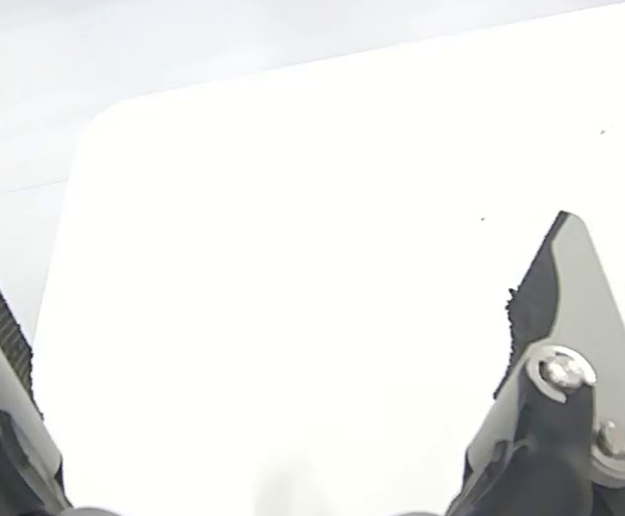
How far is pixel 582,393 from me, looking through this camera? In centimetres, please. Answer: 9.0 centimetres
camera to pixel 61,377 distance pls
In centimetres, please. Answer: 32.3 centimetres
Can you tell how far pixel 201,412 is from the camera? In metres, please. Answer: 0.304 metres
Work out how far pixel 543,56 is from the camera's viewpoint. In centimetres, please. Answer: 43.7 centimetres
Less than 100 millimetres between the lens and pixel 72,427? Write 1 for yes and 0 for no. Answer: 0
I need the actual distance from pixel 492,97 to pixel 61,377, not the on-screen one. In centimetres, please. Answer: 34.6 centimetres
